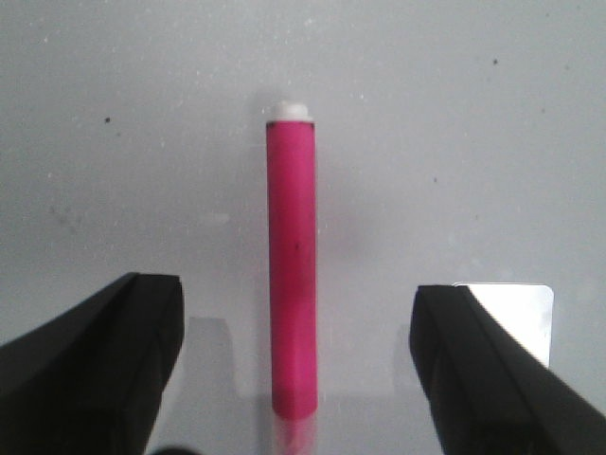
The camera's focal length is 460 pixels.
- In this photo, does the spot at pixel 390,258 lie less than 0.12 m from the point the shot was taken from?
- no
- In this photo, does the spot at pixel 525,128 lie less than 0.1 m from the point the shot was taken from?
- no
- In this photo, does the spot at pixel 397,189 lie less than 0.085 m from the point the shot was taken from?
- no
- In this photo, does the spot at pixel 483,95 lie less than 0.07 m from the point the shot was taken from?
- no
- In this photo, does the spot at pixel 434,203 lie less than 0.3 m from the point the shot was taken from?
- yes
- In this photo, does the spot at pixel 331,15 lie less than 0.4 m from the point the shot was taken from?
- yes
